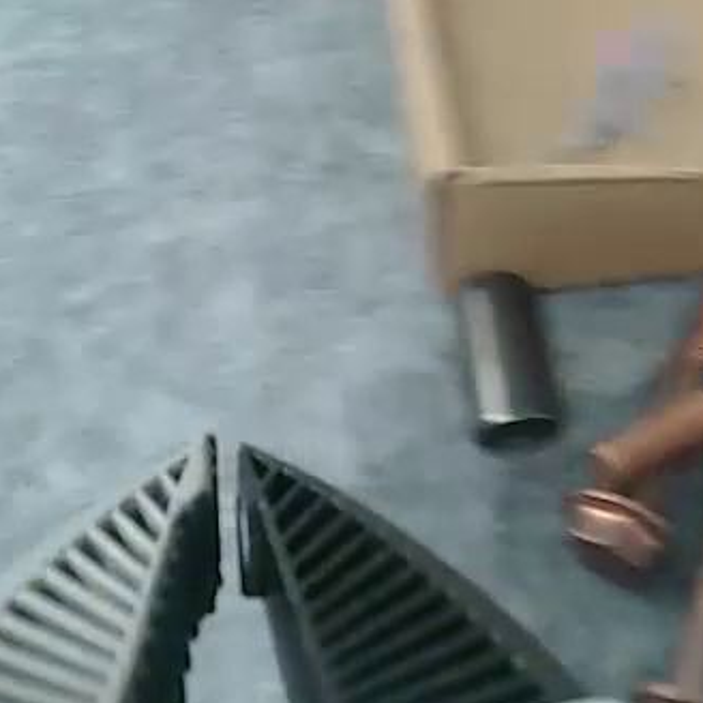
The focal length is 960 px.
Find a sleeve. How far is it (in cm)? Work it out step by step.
Pixel: (504, 356)
Edges: (495, 272), (523, 443)
Span in pixels = sqrt((523 - 495)^2 + (443 - 272)^2) = 173 px
Physical span: about 3.4 cm
Distance = focal length * physical span / span in pixels = 960 * 3.4 / 173 = 18.9 cm
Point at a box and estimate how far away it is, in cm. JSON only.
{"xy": [665, 208], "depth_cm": 19.2}
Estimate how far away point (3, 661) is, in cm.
8.7
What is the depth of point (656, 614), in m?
0.173
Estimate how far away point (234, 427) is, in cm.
20.2
